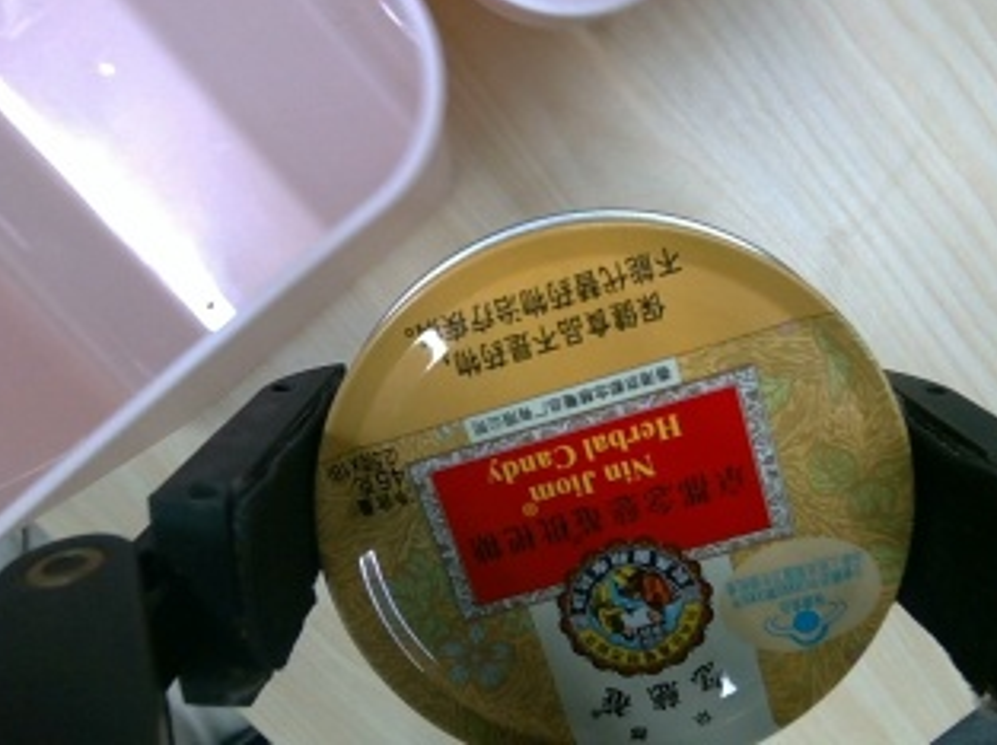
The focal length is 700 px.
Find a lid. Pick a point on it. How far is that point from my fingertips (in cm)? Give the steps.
Where the fingertips would meet: pixel (588, 402), depth ≈ 11.2 cm
Lid: pixel (613, 514), depth ≈ 6.9 cm
Ahead = object depth - fingertip depth = 6.9 - 11.2 = -4.3 cm
Right of the fingertips ≈ -0.1 cm
Down from the fingertips ≈ 0.9 cm
Total distance = √(ahead² + right² + down²) = √((-4.3)² + (-0.1)² + 0.9²) = 4.4 cm
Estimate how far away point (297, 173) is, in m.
0.234
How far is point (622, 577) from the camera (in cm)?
7.1
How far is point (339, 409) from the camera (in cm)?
6.9
